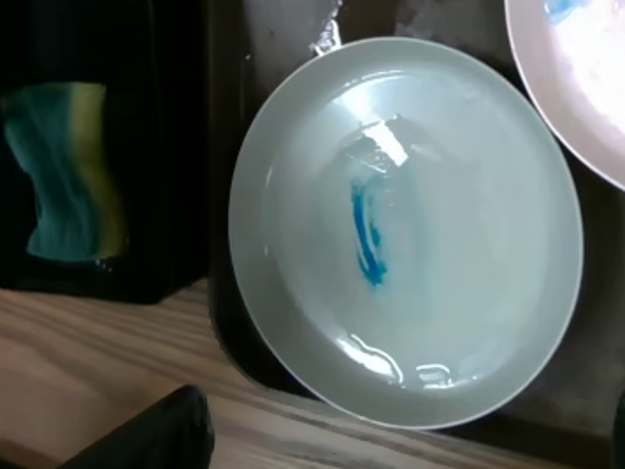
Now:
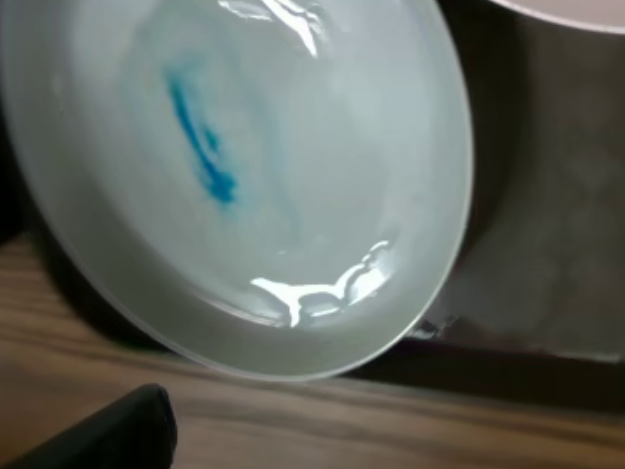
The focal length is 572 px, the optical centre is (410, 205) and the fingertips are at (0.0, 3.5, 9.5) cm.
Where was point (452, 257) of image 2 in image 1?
[553, 348]
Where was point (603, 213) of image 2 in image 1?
out of view
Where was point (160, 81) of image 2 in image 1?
[347, 188]
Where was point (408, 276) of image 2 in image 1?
[511, 359]
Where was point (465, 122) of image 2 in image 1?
[579, 251]
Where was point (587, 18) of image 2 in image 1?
out of view
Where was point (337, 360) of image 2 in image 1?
[437, 419]
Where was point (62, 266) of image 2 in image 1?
[229, 312]
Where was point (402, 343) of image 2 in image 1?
[496, 413]
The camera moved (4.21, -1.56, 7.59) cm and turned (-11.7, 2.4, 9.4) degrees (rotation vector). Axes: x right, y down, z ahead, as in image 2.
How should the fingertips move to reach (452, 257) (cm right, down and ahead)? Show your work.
Same point in image 1: (553, 348)
Lens distortion: small
Corrected for the turn = (553, 348) rotated by (11.7, -2.4, -9.4) degrees = (536, 206)
Disparity in x = 536 − 452 = 84 px
Pixels from centre = 536 − 410 = 126 px
Depth = (focal length × move right − pixels from centre × move ahead) ÷ disparity = (572 × 4.21 − 126 × 7.59) ÷ 84 = (2408.12 − 956.34) ÷ 84 = 1451.78 ÷ 84 = 17.3 cm
Right of the camera = (x − centre x) × depth ÷ focal length = (452 − 410) × 17.3 ÷ 572 = 1.3 cm
Down from the camera = (y − centre y) × depth ÷ focal length = (257 − 205) × 17.3 ÷ 572 = 1.6 cm
From the fingertips = (right, down, depth) − fingertips = (1.3, 1.6, 17.3) − (0.0, 3.5, 9.5) = (1.3, -1.9, 7.8) cm
Between the fingers? no
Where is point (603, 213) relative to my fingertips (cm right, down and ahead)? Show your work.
Same point in image 1: out of view, so can't triangulate
Estimated depth ≈ 17.2 cm
Right of the camera = (x − centre x) × depth ÷ focal length = (603 − 410) × 17.2 ÷ 572 = 5.8 cm
Down from the camera = (y − centre y) × depth ÷ focal length = (213 − 205) × 17.2 ÷ 572 = 0.2 cm
From the fingertips = (right, down, depth) − fingertips = (5.8, 0.2, 17.2) − (0.0, 3.5, 9.5) = (5.8, -3.3, 7.7) cm
Between the fingers? no
